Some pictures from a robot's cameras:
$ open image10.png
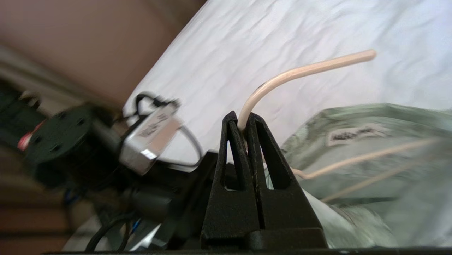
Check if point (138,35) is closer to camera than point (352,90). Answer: No
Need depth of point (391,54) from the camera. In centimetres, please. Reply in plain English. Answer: Its depth is about 47cm.
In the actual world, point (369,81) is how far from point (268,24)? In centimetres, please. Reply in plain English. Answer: About 32cm, straight-line.
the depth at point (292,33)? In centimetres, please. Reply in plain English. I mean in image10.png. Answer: I'd estimate 60cm.
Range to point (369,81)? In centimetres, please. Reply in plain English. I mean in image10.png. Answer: About 47cm.
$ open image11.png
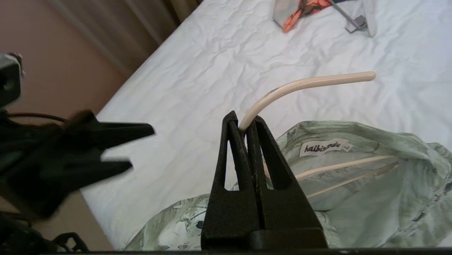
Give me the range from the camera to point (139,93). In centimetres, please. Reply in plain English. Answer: I'd estimate 78cm.
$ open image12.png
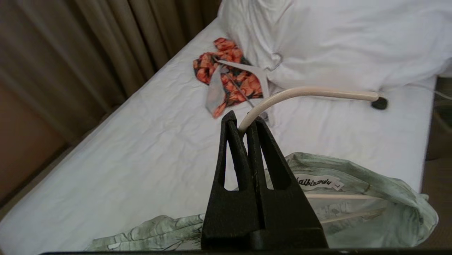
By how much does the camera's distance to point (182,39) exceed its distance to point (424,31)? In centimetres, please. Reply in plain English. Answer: Around 119cm deeper.
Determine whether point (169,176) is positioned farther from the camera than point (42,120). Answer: No
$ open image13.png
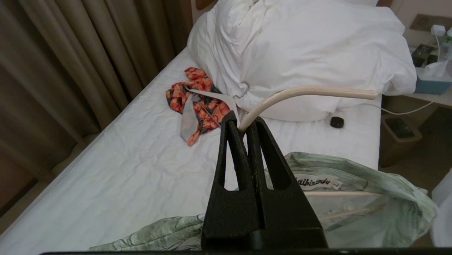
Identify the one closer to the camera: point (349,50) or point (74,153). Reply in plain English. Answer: Point (349,50).
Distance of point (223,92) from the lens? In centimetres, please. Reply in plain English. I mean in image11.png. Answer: Maybe 67cm.
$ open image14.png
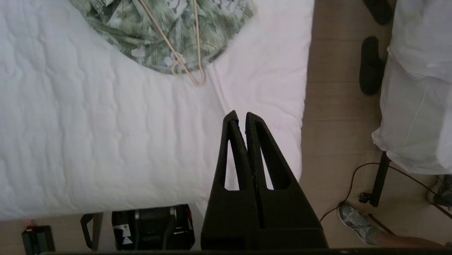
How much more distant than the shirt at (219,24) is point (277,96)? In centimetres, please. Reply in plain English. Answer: Roughly 7cm.
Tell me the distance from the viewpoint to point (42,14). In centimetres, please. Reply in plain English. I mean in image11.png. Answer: 121cm or so.
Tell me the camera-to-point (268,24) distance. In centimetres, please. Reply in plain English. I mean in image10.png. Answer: Maybe 65cm.
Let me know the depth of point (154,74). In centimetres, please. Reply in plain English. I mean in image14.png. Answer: Approximately 49cm.
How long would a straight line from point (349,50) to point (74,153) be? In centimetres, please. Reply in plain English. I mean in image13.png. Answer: Looks like 194cm.
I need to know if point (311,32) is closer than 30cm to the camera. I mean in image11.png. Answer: No
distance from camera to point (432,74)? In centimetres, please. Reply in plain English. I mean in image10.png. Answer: It's about 42cm away.
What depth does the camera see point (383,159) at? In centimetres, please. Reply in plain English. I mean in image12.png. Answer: Around 79cm.
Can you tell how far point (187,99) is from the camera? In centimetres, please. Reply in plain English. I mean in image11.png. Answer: Maybe 70cm.
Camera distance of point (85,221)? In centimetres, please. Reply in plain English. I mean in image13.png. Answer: Depth: 81cm.
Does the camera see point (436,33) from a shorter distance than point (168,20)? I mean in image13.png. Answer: Yes
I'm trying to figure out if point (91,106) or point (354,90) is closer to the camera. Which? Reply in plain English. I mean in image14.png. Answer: Point (91,106), it seems.
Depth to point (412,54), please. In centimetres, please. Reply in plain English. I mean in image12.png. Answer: Close to 80cm.
